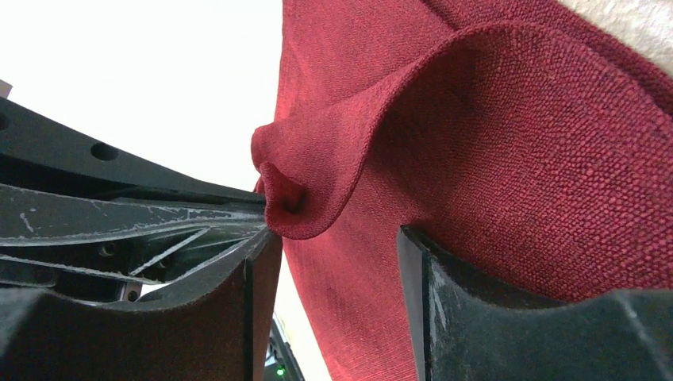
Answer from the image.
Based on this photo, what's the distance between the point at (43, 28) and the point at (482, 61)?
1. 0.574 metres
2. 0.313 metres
1. 0.574 metres
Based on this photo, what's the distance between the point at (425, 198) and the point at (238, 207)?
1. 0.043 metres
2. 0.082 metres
2. 0.082 metres
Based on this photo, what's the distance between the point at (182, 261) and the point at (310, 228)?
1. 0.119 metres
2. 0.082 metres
2. 0.082 metres
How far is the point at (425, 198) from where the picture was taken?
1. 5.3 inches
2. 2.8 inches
1. 5.3 inches
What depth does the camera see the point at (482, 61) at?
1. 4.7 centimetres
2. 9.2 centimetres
2. 9.2 centimetres
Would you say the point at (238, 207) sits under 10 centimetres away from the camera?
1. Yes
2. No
2. No
